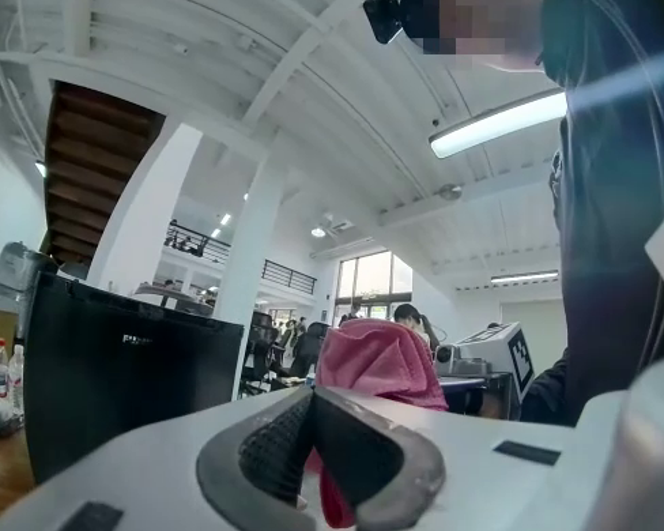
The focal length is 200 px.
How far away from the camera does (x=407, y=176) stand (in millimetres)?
2037

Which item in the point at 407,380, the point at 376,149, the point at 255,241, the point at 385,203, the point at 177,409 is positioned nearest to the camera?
the point at 407,380

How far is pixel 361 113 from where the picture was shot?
1.49 m

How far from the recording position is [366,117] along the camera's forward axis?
1.52m

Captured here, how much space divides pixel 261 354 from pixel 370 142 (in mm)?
2533

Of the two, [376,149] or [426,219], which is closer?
[376,149]

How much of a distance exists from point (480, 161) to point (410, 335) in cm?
227.1

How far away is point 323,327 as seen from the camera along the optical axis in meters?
2.39

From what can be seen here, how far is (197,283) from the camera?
19.890 ft

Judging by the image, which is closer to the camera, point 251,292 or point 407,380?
point 407,380

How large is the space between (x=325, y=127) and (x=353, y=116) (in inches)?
10.24

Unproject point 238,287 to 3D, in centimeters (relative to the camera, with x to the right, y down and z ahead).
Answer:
(-59.6, 13.8, 123.1)

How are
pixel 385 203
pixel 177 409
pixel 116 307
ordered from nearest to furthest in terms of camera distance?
pixel 116 307 < pixel 177 409 < pixel 385 203

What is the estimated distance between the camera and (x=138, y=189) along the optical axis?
3.363 ft

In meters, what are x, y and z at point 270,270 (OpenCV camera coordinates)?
(-2.210, 0.151, 7.159)

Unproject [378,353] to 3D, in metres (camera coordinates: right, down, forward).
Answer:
(0.035, 0.064, 0.142)

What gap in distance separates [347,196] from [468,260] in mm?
2648

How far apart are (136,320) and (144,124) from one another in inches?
83.79

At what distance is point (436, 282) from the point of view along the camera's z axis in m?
4.16

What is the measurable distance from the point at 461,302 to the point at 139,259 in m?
6.35

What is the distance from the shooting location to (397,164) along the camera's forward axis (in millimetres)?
1915

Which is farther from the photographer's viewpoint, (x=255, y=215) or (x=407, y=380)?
(x=255, y=215)

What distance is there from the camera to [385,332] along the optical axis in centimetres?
14.8
